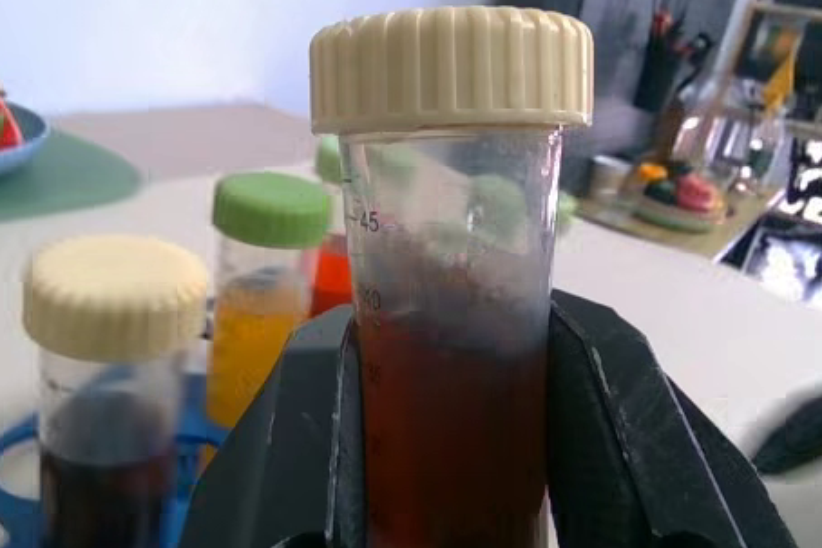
Tell me the width of the pale yellow cap in the real world. -> 1.2cm
depth of the dark brown test tube -> 8.3cm
Please estimate how far the pale yellow cap lies from the dark brown test tube. -> 5.0cm
Let me know the length of the pale yellow cap. -> 3.2cm
distance from camera to the pale yellow cap? -> 7.2cm
